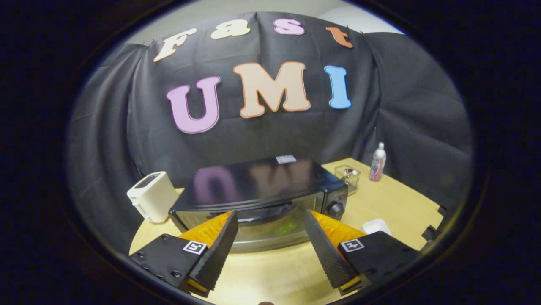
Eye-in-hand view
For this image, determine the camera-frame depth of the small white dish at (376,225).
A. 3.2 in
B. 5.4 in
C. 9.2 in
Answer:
C. 9.2 in
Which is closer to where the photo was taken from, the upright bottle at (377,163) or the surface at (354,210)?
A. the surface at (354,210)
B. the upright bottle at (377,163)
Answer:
A. the surface at (354,210)
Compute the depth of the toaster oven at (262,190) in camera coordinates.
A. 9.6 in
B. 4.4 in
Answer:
A. 9.6 in
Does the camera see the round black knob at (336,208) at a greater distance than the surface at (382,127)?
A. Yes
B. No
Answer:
B. No
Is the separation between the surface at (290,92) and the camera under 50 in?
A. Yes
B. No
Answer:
A. Yes
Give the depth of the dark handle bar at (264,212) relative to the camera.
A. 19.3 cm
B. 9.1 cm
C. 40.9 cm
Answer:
A. 19.3 cm
